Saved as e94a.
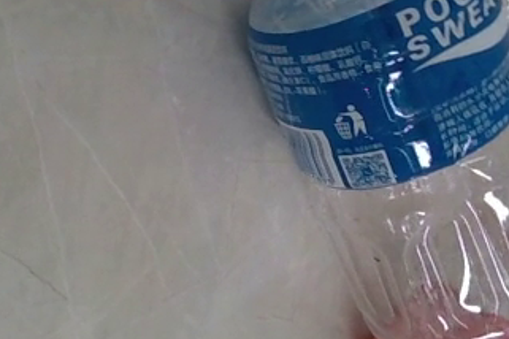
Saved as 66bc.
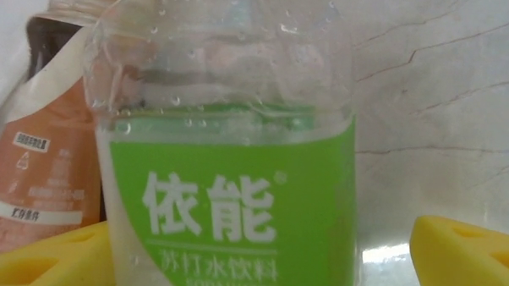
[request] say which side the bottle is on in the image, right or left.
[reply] left
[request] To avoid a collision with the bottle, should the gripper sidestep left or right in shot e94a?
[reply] left
